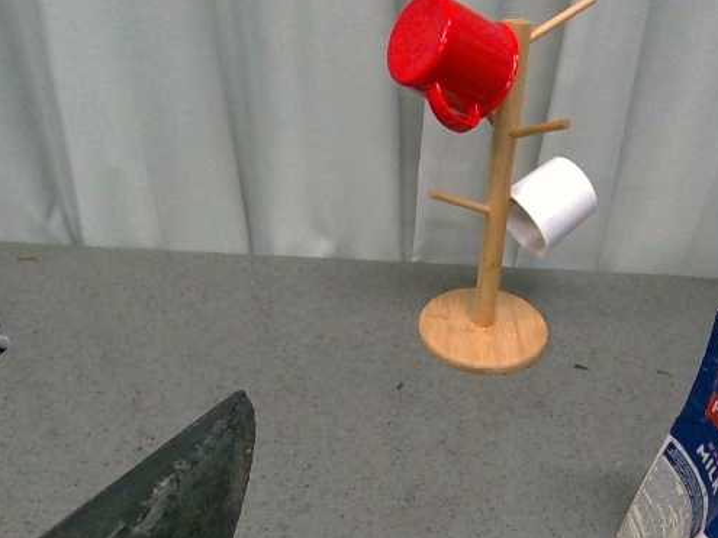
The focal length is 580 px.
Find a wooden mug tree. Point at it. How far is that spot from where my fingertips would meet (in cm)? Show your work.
Where the fingertips would meet: pixel (494, 413), depth ≈ 10.2 cm
Wooden mug tree: pixel (480, 328), depth ≈ 57.8 cm
Ahead = object depth − fingertip depth = 57.8 − 10.2 = 47.6 cm
Right of the fingertips ≈ 3.4 cm
Down from the fingertips ≈ 0.2 cm
Straight-line distance = √(ahead² + right² + down²) = √(47.6² + 3.4² + 0.2²) = 47.7 cm
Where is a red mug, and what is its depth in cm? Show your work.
Location: (454, 55)
Edge pixels: (391, 33), (507, 91)
Span in the image = √((507 − 391)² + (91 − 33)²) = 130 px
Physical span ≈ 9.1 cm
Depth = focal length × physical span ÷ span in the image = 580 × 9.1 ÷ 130 = 40.6 cm
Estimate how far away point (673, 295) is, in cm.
67.6
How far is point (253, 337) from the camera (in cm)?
56.7
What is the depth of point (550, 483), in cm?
43.8
